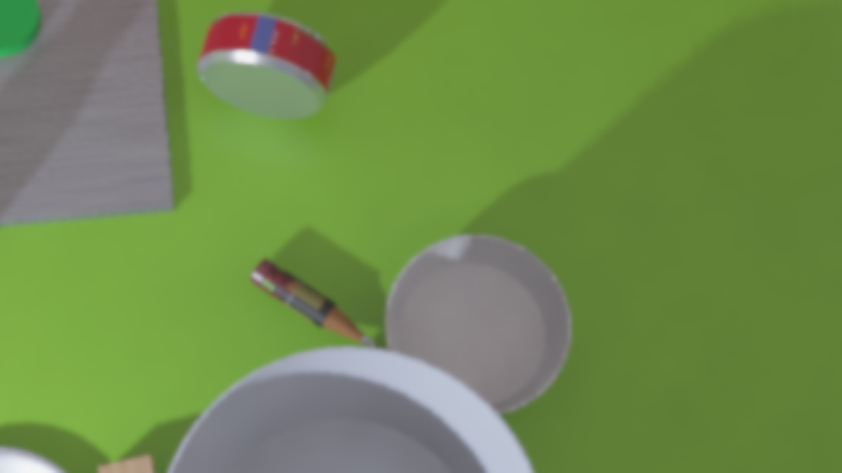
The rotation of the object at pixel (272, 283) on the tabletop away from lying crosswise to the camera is 33 degrees.
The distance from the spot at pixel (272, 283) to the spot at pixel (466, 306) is 12.6cm.
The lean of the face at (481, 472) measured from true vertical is 6 degrees.
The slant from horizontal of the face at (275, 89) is 90 degrees.
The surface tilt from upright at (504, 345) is 90 degrees.
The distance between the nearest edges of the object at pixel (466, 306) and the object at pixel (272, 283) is 0.9cm.
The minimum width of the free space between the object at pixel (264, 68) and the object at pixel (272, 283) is 9.8cm.
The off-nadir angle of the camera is 19 degrees.
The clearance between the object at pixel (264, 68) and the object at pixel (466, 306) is 11.5cm.
